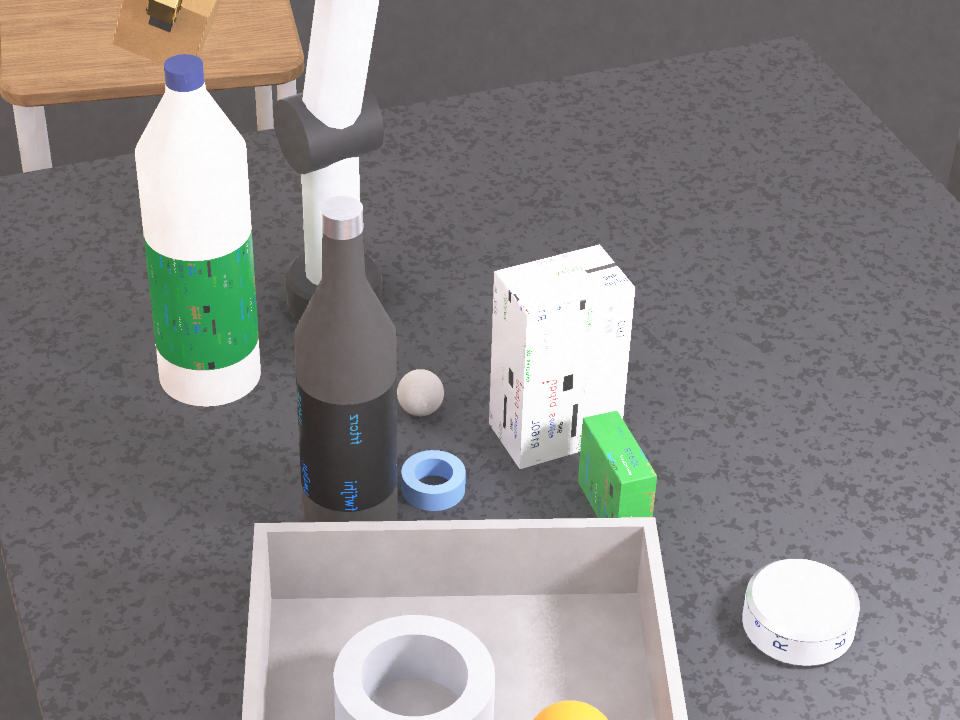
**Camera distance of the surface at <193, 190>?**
1.51 meters

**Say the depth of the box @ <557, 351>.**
1.54 meters

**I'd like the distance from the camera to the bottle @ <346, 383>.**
1.42 meters

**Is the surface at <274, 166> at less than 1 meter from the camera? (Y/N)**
N

